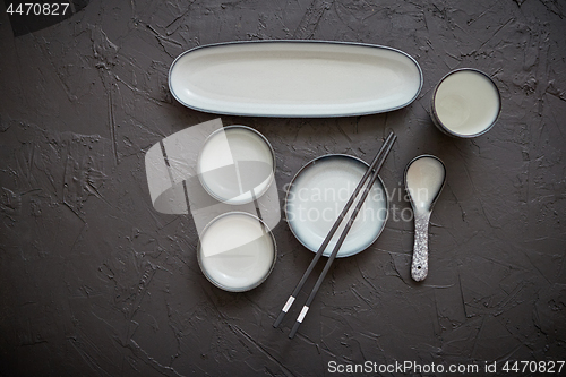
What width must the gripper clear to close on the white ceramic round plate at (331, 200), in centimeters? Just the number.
10.5
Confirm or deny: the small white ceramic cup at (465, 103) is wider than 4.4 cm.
yes
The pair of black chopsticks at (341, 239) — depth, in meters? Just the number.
0.520
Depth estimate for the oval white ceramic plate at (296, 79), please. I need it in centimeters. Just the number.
55.5
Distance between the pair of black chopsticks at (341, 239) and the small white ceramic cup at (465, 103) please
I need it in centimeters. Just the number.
19.2
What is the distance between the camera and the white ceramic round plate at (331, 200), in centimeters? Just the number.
54.5
